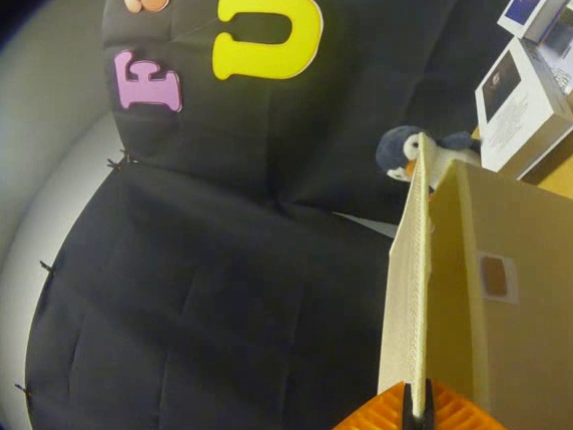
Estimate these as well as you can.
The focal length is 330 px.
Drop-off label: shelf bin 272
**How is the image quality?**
Slightly soft and grainy

**How far into the scene is the point at (247, 413), counting from the camera (millimetres)?**
739

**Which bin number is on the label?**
Bin 272

**Could you work out the distance between the beige cardboard storage box seen at (559, 322) and the point at (330, 302) (millimetres)?**
864

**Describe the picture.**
A sideways view shows an orange gripper at a beige box, with a plush penguin and white boxes nearby and colorful letters on a black cloth backdrop.

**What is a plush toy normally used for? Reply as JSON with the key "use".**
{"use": "playing, cuddling or decoration"}

